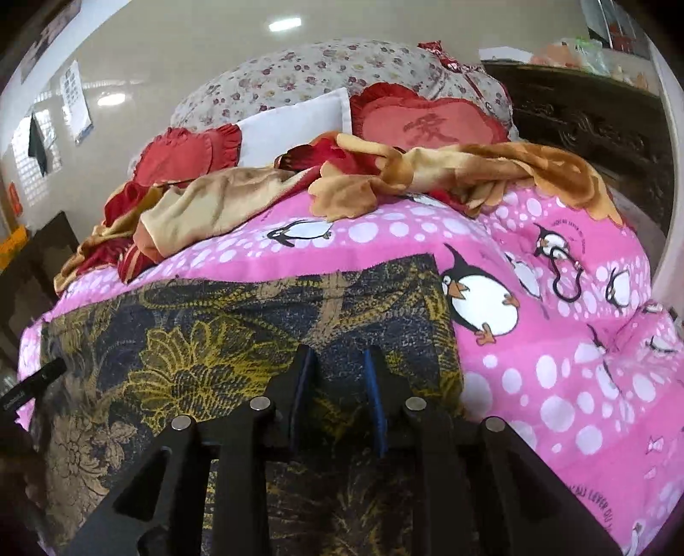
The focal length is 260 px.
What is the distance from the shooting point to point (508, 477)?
44mm

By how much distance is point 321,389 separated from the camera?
101mm

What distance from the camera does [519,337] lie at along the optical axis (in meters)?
0.101

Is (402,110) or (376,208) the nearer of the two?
(376,208)

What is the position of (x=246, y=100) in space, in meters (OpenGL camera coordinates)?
(-0.274, 0.528, -0.570)

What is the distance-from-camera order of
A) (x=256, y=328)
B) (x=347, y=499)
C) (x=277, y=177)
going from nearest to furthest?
(x=347, y=499), (x=256, y=328), (x=277, y=177)

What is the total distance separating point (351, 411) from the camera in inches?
3.73

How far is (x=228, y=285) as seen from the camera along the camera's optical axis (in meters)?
0.135

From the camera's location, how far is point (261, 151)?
52.9 centimetres

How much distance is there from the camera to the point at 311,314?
0.409 ft

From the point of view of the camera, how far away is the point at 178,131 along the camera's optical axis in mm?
586

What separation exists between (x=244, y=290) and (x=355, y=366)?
71 millimetres

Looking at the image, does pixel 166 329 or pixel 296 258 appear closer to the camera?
pixel 166 329

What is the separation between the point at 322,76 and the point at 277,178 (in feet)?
1.802

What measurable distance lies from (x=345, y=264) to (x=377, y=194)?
8.6 centimetres

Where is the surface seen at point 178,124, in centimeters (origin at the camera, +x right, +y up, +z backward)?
(-51.6, 50.9, -58.7)

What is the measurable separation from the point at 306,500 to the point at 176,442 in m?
0.051

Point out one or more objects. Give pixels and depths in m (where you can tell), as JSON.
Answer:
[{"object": "dark carved headboard", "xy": [599, 128]}, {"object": "floral pillow", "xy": [324, 69], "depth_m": 0.544}, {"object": "white pillow", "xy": [295, 124], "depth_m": 0.540}]
